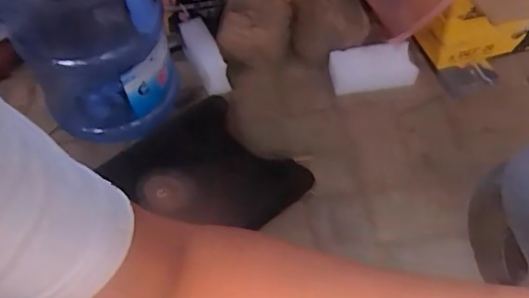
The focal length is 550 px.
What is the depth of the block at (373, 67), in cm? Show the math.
Endpoints: (331, 78), (417, 66)
True size ≈ 17.1 cm
Size in pixels = √((417 − 331)² + (78 − 66)²) = 87 px
Depth = focal length × true size ÷ size in pixels = 550 × 17.1 ÷ 87 = 108.1 cm
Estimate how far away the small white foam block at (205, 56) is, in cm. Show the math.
Endpoints: (186, 20), (223, 94)
True size ≈ 16.6 cm
Size in pixels = √((223 − 186)² + (94 − 20)²) = 83 px
Depth = focal length × true size ÷ size in pixels = 550 × 16.6 ÷ 83 = 110.0 cm
